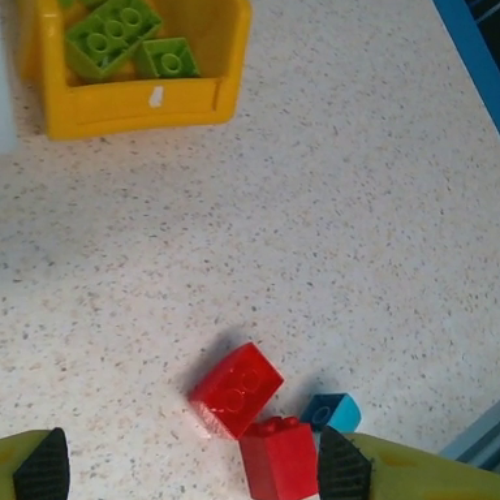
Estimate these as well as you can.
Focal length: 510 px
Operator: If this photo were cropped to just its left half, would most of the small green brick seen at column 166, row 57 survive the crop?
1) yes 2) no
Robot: 1
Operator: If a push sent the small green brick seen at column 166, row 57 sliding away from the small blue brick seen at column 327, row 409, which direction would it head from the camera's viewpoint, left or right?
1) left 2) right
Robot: 1
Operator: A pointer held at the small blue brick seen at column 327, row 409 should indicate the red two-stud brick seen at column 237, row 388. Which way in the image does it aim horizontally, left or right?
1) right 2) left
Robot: 2
